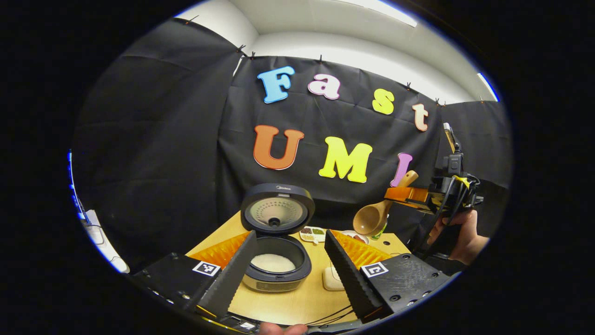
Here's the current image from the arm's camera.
> depth check: the spot at [207, 229] vs the spot at [214, 93], which is farther
That's the spot at [207, 229].
> Depth to the spot at [280, 69], please. [centimetres]
Around 85.0 cm.
> Could you tell me how far apart the spot at [382, 110] and the spot at [280, 69] really are in centimetres?
About 81.7 cm apart.
> I need to know which of the spot at [402, 131] and the spot at [243, 232] is farther from the camera.
I'd go with the spot at [402, 131].
> What's the z-distance of the spot at [200, 234] from the camera in centimetres?
The depth is 79.1 cm.
> Estimate the true distance between the spot at [402, 131] and the spot at [243, 232]. [centimetres]
The distance is about 123.0 cm.
> Estimate, in the real 3D scene, the distance from the spot at [207, 229] to the spot at [200, 234]. [centimetres]
My estimate is 7.8 cm.
